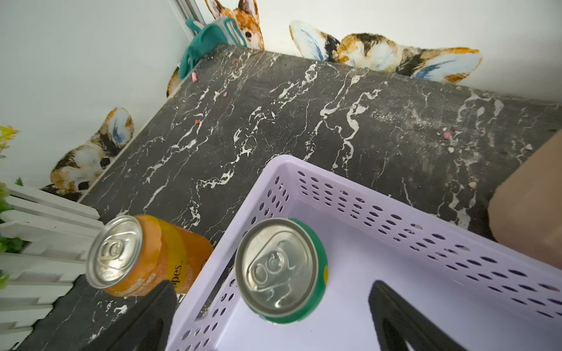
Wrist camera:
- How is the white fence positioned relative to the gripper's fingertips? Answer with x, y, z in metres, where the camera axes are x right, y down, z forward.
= -0.278, 0.008, 0.163
